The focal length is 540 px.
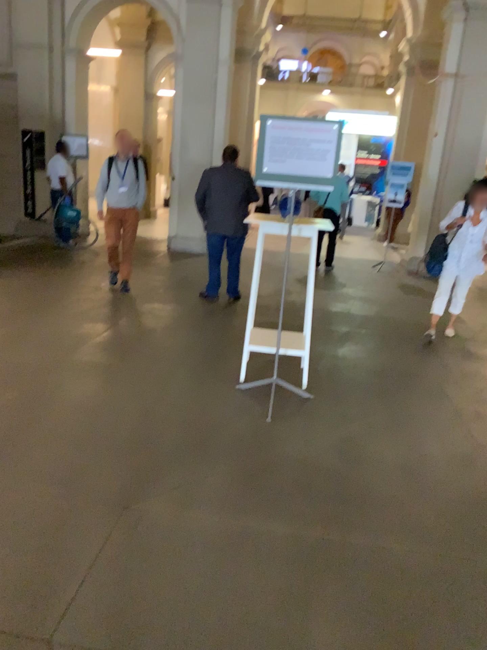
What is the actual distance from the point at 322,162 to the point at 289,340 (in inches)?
56.5

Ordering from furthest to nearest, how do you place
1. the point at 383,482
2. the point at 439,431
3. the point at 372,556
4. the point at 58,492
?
the point at 439,431, the point at 383,482, the point at 58,492, the point at 372,556

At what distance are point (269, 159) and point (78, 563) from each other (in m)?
2.38

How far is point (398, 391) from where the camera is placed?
399 centimetres

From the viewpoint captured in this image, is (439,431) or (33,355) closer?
(439,431)

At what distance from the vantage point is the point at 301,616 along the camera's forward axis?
1887 mm

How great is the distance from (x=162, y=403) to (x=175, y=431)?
0.38m

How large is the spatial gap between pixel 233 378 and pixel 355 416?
0.95m

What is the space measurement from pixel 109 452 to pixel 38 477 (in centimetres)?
39

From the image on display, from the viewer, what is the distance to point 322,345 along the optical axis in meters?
4.90

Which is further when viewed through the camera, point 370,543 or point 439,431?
point 439,431

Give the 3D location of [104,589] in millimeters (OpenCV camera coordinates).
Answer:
(-507, 959, 1938)

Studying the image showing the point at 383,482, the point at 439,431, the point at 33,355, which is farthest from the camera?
the point at 33,355

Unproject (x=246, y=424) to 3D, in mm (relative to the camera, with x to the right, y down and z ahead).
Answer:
(9, 616, 3279)

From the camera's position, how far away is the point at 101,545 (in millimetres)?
2154

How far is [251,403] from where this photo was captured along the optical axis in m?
3.57

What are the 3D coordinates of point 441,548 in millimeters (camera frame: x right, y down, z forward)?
(845, 967, 2307)

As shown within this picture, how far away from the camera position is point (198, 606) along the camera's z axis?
6.20 feet

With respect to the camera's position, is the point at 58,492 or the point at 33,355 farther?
the point at 33,355

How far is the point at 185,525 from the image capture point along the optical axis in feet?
7.60

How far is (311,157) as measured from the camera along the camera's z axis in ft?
10.5

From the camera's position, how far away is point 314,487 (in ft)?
8.77

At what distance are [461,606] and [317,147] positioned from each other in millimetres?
2445
